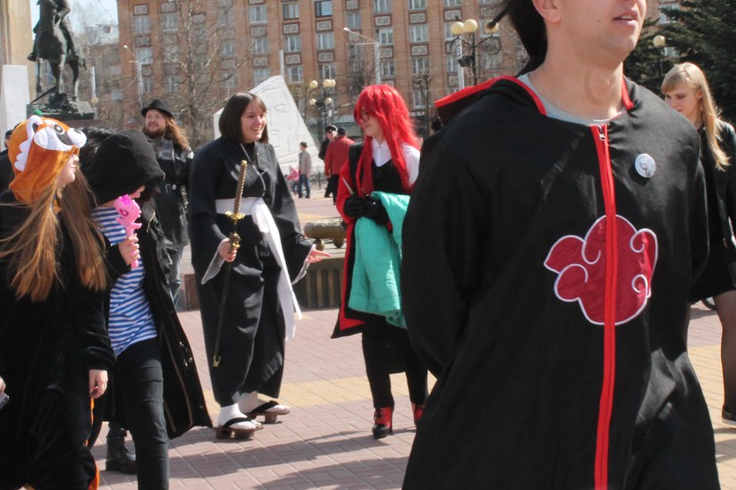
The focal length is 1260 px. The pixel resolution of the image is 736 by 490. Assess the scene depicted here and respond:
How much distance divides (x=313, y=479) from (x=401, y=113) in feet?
6.44

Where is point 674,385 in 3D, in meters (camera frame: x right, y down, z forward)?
(0.62, 0.29, 2.58)

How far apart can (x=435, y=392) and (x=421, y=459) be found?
141mm

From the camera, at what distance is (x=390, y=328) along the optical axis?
677cm

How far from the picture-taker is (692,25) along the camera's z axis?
4042 cm

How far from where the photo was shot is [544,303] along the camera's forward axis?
8.12ft

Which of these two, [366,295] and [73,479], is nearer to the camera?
[73,479]

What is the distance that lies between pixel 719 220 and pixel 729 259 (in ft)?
0.32

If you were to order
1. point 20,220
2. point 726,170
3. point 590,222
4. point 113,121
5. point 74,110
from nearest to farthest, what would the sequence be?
1. point 590,222
2. point 20,220
3. point 726,170
4. point 74,110
5. point 113,121

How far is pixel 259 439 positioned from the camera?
7101mm

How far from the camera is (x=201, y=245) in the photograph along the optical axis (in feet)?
23.3

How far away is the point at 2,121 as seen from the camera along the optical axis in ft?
115

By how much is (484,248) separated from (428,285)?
5.5 inches

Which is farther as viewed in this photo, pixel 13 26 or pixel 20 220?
pixel 13 26

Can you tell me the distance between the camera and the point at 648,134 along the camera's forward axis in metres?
2.68

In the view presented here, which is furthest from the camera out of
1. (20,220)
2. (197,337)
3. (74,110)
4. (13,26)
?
(13,26)

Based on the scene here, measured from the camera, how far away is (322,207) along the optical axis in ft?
101

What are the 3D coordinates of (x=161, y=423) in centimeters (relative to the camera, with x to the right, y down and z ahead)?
(-79, 69, 485)

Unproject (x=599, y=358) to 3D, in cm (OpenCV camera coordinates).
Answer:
(45, 22, 247)

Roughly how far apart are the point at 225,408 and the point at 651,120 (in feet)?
15.6

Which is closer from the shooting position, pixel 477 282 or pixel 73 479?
pixel 477 282

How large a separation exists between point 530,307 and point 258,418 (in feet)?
17.4

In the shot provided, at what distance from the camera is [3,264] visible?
4315 mm
